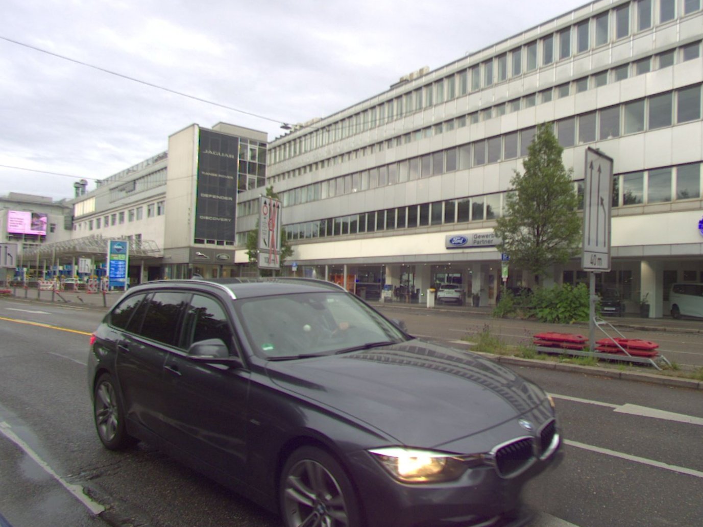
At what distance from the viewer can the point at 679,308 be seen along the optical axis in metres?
26.2

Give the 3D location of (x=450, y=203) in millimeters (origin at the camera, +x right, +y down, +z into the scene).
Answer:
(7299, -4299, 37192)

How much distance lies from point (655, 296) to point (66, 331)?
2672 centimetres

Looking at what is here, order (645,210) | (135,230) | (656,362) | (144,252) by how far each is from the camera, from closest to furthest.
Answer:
(656,362) < (645,210) < (144,252) < (135,230)

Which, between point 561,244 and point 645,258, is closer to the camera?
point 645,258

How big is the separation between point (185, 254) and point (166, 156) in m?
15.5

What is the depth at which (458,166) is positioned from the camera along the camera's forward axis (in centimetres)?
3390

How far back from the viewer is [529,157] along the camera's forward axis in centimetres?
2548

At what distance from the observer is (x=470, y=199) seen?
32.7 meters

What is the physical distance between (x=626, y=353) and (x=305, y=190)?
45.5 metres

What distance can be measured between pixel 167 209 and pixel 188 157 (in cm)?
791

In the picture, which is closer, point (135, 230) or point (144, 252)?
point (144, 252)

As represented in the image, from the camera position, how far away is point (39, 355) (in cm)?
998

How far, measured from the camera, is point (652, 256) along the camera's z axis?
908 inches

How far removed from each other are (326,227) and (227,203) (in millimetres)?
20471

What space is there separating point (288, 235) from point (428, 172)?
26.9 meters

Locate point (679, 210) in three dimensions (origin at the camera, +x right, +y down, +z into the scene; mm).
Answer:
(14911, -2353, 22035)

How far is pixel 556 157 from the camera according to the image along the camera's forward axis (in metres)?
25.2

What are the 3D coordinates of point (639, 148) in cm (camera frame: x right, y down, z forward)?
(1398, -541, 2367)

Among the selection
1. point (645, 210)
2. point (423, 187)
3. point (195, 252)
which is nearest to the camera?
point (645, 210)

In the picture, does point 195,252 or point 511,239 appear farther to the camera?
point 195,252

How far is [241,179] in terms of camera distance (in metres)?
64.8

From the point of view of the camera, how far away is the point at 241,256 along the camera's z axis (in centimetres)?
6153
